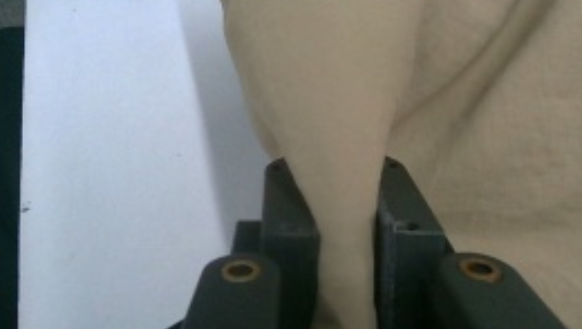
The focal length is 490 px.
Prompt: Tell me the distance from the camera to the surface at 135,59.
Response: Around 179 millimeters.

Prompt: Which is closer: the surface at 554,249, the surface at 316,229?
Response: The surface at 316,229.

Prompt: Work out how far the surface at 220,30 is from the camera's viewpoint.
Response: Around 182 millimeters.

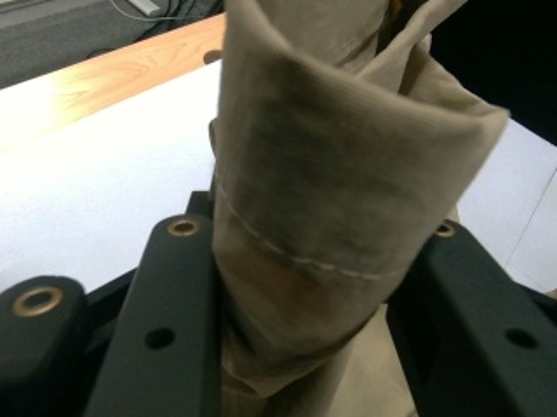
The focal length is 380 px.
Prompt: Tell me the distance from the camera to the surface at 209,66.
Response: Around 444 millimeters.

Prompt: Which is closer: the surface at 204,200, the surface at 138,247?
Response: The surface at 204,200.

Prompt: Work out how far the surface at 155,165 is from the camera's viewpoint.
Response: Around 344 millimeters.

